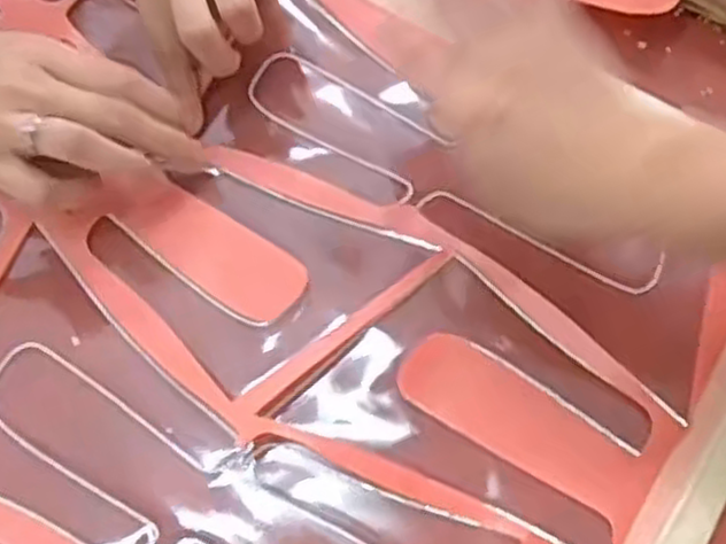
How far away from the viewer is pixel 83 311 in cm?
42.5

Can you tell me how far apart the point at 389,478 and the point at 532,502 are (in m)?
0.062

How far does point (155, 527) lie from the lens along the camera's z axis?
1.261 ft

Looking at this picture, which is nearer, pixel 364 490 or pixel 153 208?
pixel 364 490

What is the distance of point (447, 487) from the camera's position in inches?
14.61

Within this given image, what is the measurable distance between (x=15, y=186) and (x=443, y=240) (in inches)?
7.78

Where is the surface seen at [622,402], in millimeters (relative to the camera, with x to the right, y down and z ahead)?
(117, 59, 374)

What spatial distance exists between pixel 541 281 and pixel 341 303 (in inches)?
3.93

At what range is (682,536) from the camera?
1.142ft

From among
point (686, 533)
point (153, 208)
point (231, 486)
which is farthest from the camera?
point (153, 208)

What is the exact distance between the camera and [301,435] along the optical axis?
38.2 cm

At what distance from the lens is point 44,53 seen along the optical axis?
401 mm

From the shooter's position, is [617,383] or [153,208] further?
[153,208]

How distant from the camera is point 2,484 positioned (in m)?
0.396

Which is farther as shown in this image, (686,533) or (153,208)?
(153,208)

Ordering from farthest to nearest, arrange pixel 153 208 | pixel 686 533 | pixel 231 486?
pixel 153 208
pixel 231 486
pixel 686 533

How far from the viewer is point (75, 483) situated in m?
0.393

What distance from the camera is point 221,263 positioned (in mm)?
427

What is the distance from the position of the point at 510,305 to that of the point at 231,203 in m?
0.150

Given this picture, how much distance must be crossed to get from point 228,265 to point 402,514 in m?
0.147

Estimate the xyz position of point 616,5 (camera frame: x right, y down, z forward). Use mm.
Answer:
(139, -147, 445)

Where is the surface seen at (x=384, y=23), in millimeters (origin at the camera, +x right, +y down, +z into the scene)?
(12, -138, 464)

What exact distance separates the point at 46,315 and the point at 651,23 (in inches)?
13.77
